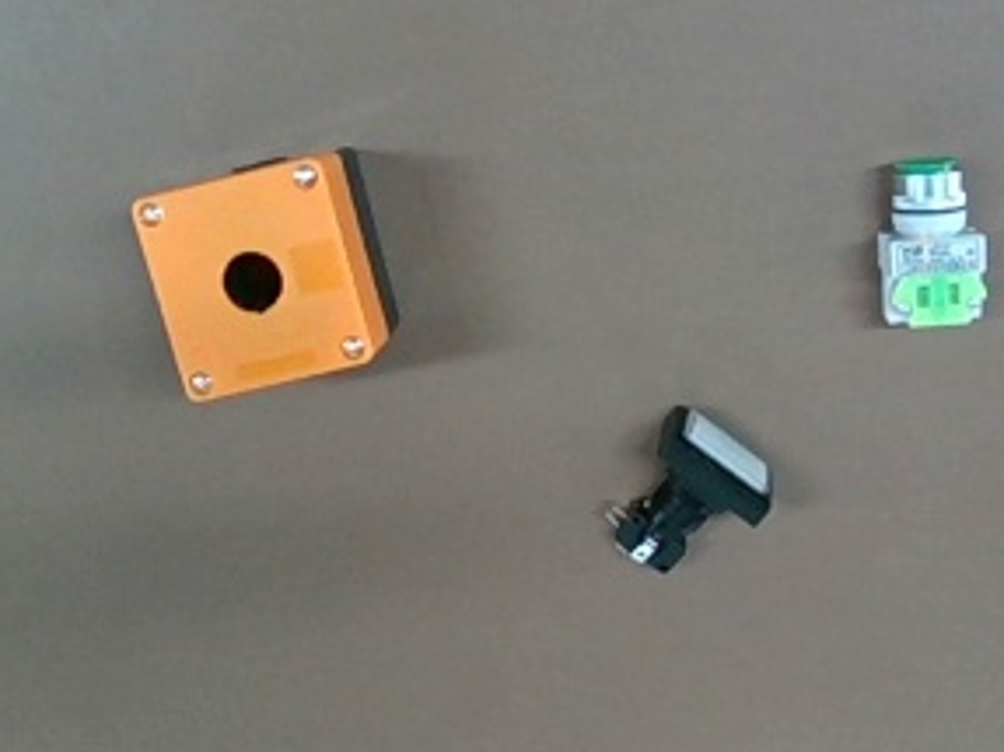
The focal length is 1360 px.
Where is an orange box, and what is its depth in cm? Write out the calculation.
Location: (264, 257)
Endpoints: (241, 173), (293, 380)
Size in pixels = √((293 - 241)² + (380 - 173)²) = 213 px
True size ≈ 7.7 cm
Distance from the camera = focal length · true size / size in pixels = 1360 · 7.7 / 213 = 49.2 cm
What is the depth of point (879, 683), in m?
0.583
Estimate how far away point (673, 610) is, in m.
0.577
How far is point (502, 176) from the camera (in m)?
0.544
